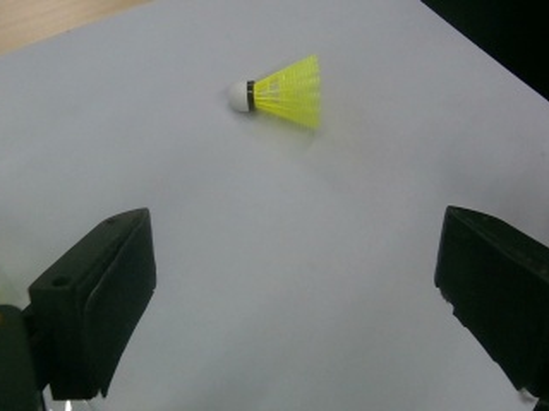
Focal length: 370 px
how far the spot at column 96, row 28 from the spot at column 208, row 379
Measure in mm. Leave out the unit.
=> 323
From this vantage point, how far off is the spot at column 537, row 148, in mm? Leave out the unit.
=> 418
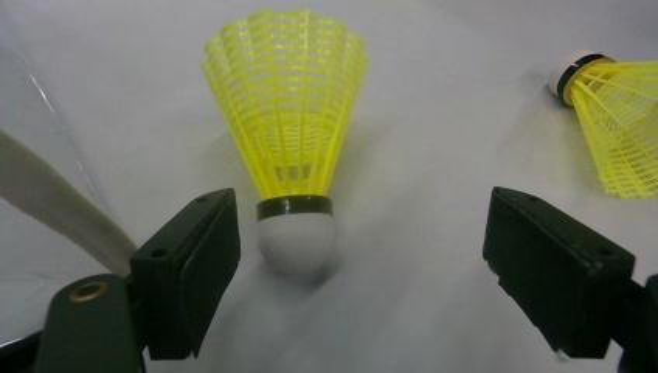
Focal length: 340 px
how far the spot at column 464, row 313 from the spot at column 278, row 260
Measure in mm. Leave out the unit.
=> 69
From this vantage point, how far off is the spot at column 632, row 129, in mm? Leave out the unit.
=> 146
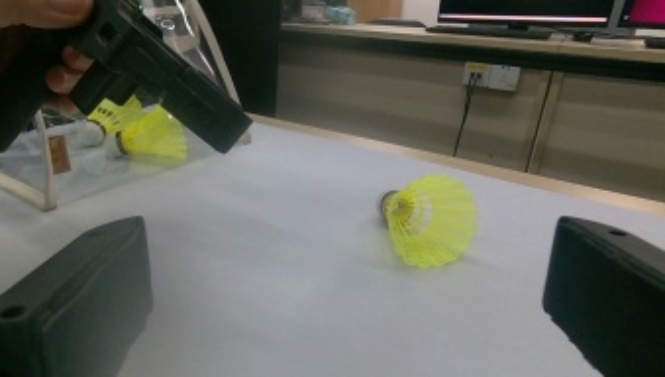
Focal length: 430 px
how far the spot at column 418, row 370 from the spot at column 452, row 85
Measure in mm. Leave out the unit.
=> 1135
From this vantage point, how far off is the spot at column 448, row 138, in mm? Leave out the unit.
=> 1294
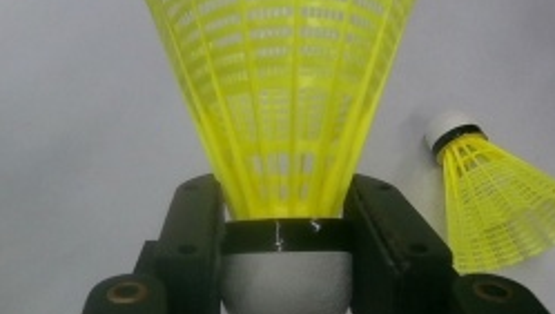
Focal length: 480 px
how far the spot at column 502, row 190 from the spot at column 248, row 74
Measure in mm. Leave out the unit.
=> 174
From this vantage point, how far off is the spot at column 322, row 297, in mm? Leave out the unit.
=> 86
